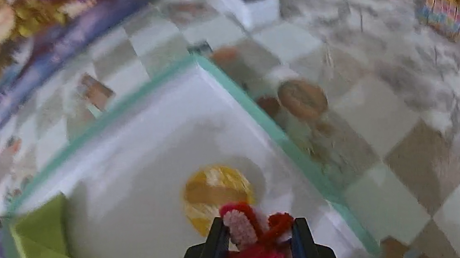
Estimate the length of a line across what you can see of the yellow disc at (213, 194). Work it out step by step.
True span ≈ 4.9 cm
Edges: (185, 214), (242, 175)
Apparent span = sqrt((242 - 185)^2 + (214 - 175)^2) = 69 px
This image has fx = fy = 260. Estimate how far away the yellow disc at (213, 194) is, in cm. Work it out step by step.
Distance from the camera = focal length * true span / apparent span = 260 * 4.9 / 69 = 18.5 cm
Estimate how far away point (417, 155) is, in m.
0.189
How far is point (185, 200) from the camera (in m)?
0.176
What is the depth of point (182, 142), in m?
0.216
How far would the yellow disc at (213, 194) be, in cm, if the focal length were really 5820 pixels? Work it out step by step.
Distance from the camera = focal length * true span / apparent span = 5820 * 4.9 / 69 = 413.3 cm
